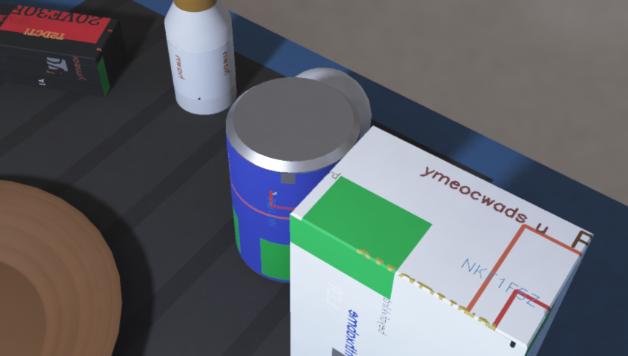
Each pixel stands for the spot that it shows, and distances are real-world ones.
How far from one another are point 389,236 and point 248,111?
150mm

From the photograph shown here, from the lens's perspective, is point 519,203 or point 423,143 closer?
point 519,203

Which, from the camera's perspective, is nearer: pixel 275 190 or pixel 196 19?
pixel 275 190

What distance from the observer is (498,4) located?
213.0cm

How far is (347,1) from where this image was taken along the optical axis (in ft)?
6.979

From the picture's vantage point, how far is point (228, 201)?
525 millimetres

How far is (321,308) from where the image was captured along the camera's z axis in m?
0.344

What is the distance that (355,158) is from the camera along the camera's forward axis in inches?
12.99

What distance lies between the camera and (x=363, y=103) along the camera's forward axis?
0.515 metres

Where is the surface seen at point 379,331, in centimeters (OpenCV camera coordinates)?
(2.8, 6.4, 32.6)

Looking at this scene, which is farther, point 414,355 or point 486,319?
point 414,355

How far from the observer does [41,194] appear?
19.45 inches

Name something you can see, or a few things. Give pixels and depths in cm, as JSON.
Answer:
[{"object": "can", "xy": [282, 161], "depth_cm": 40.0}]

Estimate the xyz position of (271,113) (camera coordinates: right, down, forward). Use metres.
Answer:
(-0.023, -0.035, 0.424)

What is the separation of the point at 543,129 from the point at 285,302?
4.788 ft

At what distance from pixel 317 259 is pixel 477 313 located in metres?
0.071

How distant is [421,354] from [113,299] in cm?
20.4

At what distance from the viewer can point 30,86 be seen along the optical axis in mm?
597
